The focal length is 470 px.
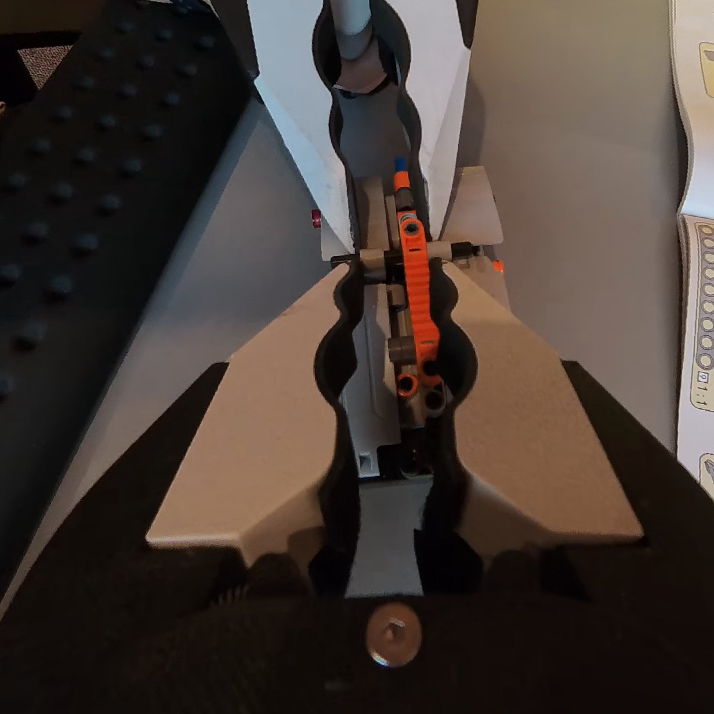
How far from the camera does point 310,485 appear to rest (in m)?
0.074

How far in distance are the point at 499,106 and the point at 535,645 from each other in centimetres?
26.3

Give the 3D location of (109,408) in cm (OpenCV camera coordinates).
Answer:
(-10.1, 1.9, 20.9)

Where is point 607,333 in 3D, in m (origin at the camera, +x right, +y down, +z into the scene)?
(0.113, -0.012, 0.199)

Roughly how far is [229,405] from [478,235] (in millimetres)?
107

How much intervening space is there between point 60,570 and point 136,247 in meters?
0.175

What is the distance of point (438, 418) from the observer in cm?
13.9

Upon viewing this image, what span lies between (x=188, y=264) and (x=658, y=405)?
22.0 cm

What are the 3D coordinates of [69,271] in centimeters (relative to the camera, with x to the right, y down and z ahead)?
(-12.0, -3.8, 20.8)

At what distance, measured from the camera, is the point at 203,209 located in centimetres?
23.6

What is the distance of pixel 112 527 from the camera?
7.1 centimetres

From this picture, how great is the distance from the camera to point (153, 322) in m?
0.219

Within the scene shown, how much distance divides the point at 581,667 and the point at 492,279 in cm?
11.7

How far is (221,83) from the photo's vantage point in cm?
24.0

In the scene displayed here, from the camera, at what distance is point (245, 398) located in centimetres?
9.0

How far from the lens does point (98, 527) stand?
0.234 feet

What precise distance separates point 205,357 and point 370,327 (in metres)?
0.093

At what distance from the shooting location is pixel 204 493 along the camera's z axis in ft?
0.244
